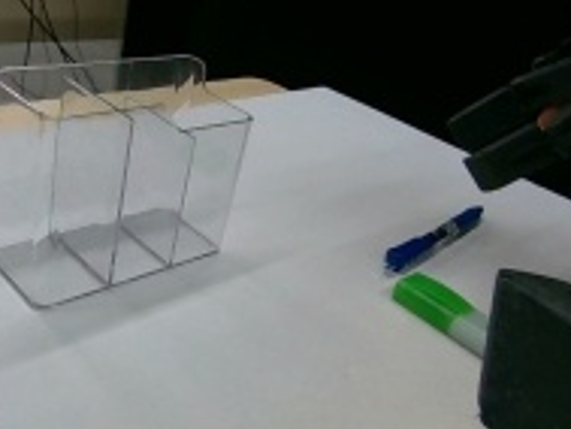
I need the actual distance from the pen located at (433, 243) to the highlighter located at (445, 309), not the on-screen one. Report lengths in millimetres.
83

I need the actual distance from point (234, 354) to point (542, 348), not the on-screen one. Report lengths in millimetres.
233

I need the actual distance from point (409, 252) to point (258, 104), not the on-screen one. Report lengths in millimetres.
279

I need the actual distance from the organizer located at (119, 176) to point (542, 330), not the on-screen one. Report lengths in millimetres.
237

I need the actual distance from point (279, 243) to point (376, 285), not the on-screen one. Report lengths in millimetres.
65

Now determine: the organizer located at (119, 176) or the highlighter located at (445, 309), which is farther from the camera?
highlighter

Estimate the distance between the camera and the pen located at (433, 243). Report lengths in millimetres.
452

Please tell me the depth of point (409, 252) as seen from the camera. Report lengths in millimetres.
430

